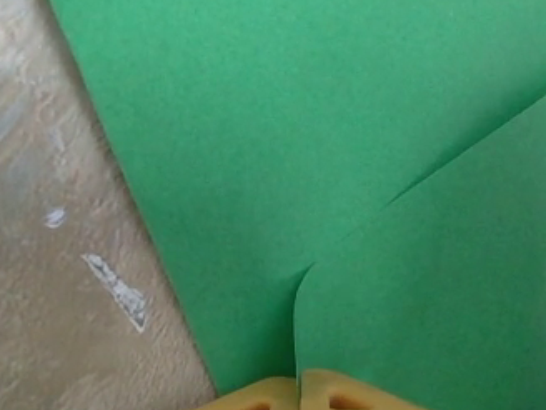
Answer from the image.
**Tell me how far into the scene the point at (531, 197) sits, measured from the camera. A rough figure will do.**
12 cm from the camera.

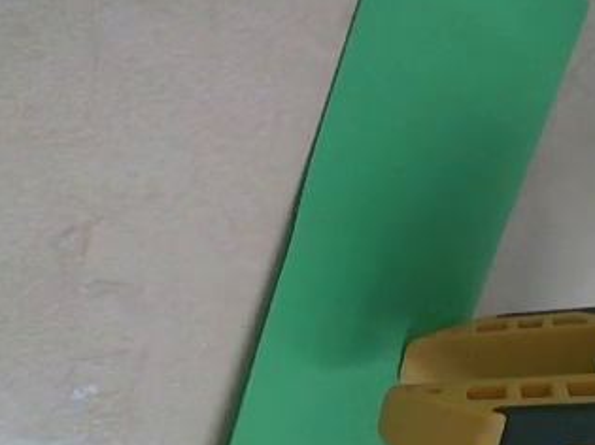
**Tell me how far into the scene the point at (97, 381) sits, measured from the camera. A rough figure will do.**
16 cm from the camera.

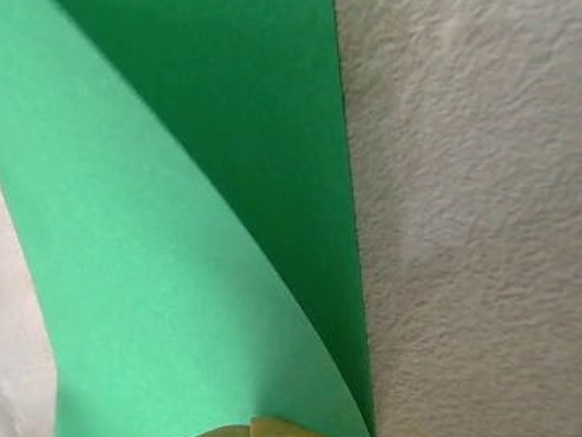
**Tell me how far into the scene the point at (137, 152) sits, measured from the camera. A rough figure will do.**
8 cm from the camera.

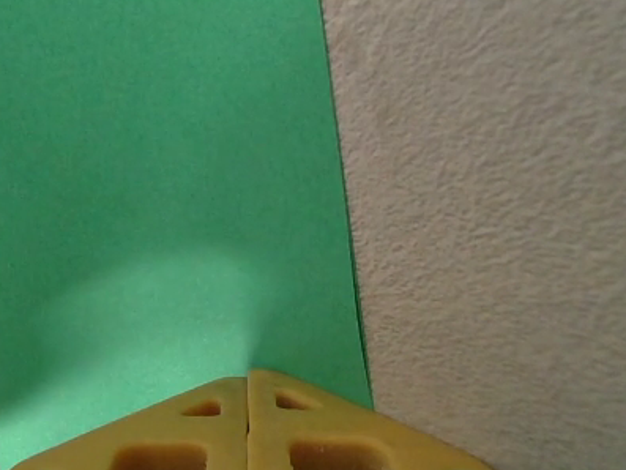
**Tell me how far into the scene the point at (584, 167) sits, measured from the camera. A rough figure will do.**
5 cm from the camera.

